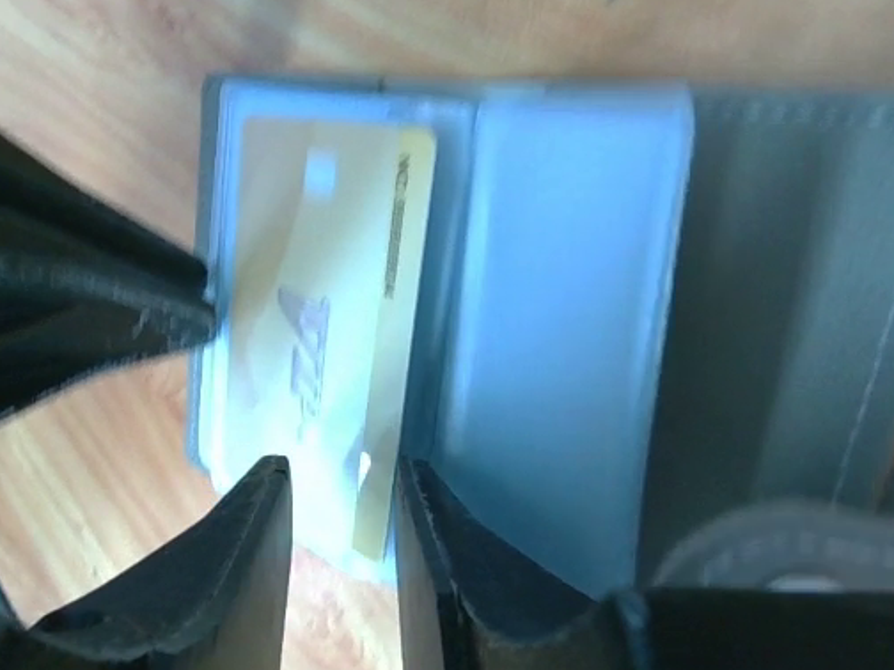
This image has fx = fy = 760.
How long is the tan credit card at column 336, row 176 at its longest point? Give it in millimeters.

roughly 89 millimeters

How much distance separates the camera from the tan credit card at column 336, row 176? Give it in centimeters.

roughly 14.7 centimeters

